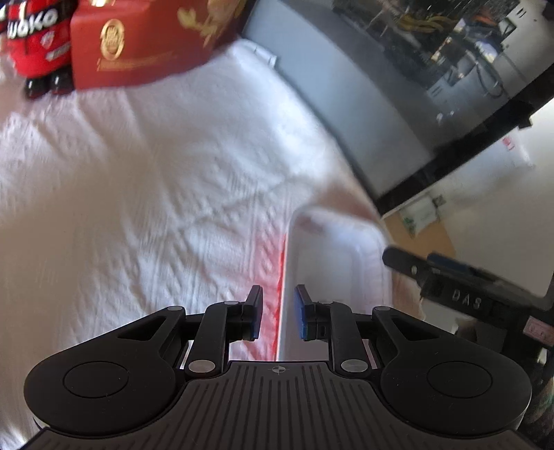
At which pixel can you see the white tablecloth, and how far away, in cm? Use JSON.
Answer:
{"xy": [138, 190], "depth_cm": 20.7}

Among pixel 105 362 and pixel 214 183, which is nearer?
pixel 105 362

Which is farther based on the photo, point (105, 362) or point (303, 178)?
point (303, 178)

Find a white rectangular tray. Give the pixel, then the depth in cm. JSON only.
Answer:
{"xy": [329, 262], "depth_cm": 25.3}

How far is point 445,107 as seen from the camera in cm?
16.4

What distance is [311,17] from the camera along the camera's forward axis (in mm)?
237

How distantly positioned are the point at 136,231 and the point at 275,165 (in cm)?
15.7

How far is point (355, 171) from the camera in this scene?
0.27 meters

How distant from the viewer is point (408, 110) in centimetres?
19.5

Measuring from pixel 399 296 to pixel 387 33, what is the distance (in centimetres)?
28.1

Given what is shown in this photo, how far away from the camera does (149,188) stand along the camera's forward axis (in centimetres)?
21.1

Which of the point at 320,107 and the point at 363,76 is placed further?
the point at 320,107

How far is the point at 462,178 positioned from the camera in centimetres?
33.0

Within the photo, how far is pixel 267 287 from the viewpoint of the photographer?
22.2 cm

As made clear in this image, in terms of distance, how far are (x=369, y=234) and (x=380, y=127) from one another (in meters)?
0.11

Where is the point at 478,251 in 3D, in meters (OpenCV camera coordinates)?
(0.346, 0.041, 0.344)

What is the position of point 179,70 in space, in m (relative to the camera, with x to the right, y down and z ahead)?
(-0.124, -0.199, 0.267)

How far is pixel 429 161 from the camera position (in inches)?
7.59

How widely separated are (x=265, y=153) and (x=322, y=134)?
0.07m
